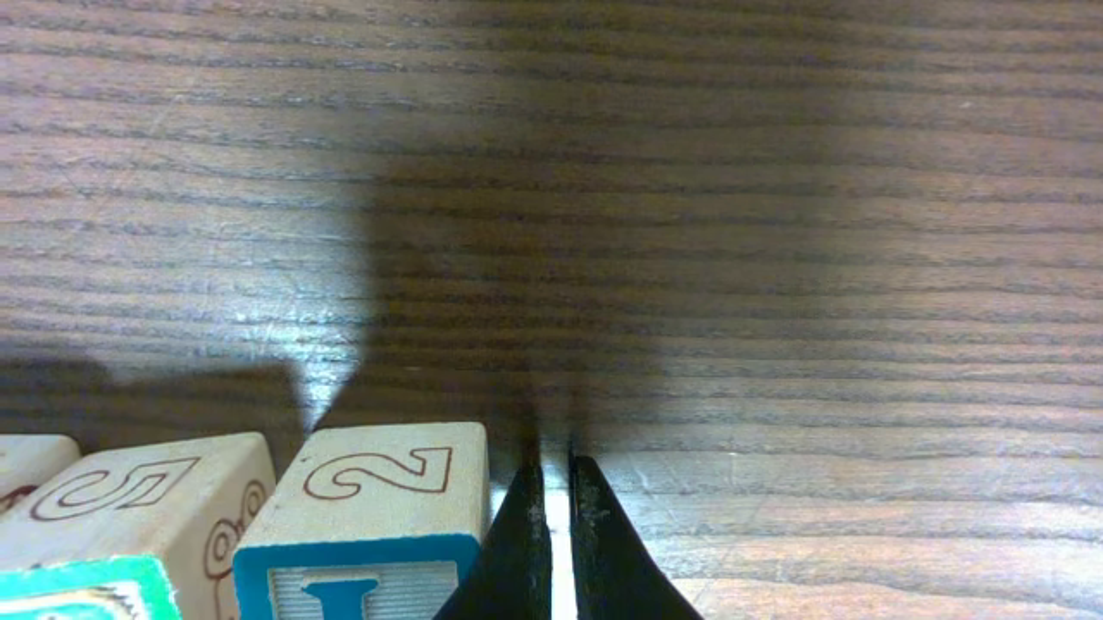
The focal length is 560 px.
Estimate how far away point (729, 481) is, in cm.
10.3
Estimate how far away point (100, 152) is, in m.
0.081
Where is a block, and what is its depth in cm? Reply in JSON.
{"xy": [357, 550], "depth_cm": 6.9}
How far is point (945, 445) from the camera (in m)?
0.105
